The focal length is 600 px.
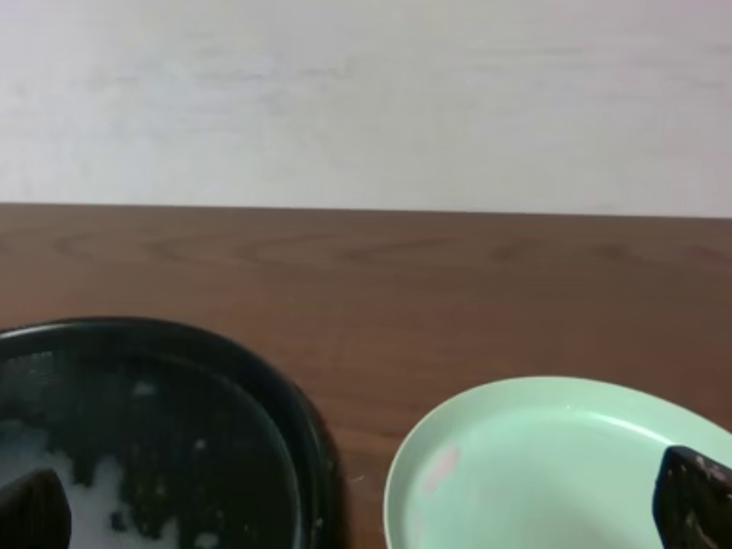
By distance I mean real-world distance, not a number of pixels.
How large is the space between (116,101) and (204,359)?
0.363 m

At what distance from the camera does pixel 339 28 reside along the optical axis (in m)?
0.552

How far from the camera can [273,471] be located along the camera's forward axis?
0.312 m

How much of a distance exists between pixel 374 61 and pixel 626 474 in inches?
16.38

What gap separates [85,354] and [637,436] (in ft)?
1.174

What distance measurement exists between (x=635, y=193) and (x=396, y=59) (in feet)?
0.863

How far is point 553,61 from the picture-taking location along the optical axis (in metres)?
0.538

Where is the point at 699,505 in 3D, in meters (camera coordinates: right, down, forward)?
(0.047, 0.033, 0.084)

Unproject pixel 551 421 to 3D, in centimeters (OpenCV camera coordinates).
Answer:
(10.1, 8.1, 32.6)

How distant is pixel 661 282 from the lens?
0.482 metres

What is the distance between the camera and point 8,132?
0.662m

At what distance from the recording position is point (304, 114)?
0.595 metres

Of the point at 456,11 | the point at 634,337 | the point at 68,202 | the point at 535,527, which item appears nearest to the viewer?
the point at 535,527

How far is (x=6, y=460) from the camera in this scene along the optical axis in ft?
1.076

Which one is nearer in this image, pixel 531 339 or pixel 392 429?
pixel 392 429

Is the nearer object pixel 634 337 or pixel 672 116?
pixel 634 337

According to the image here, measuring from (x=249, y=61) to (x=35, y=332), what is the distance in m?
0.322

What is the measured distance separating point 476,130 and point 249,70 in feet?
0.750

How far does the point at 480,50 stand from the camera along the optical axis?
54.2 centimetres

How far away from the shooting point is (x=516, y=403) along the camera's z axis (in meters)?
0.328

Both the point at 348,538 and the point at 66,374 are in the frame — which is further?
the point at 66,374

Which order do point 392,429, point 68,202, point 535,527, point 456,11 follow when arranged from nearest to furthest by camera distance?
point 535,527, point 392,429, point 456,11, point 68,202

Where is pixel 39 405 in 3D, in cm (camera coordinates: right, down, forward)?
(-20.9, 8.4, 36.8)
